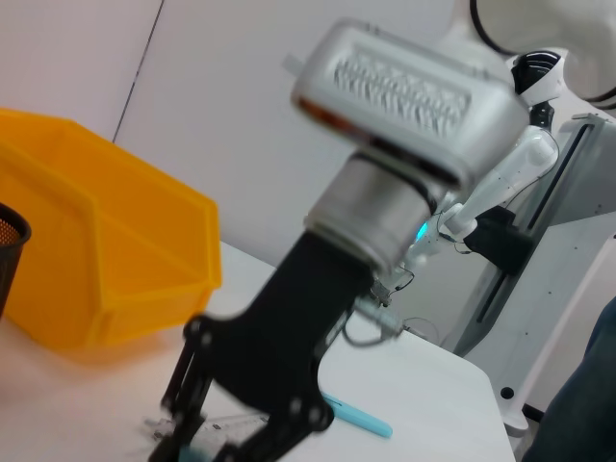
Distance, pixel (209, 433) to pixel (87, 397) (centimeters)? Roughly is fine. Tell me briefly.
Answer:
Best guess: 8 cm.
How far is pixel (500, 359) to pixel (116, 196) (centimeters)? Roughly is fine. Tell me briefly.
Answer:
Close to 173 cm.
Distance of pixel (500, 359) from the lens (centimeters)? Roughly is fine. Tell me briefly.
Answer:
198 cm or so.
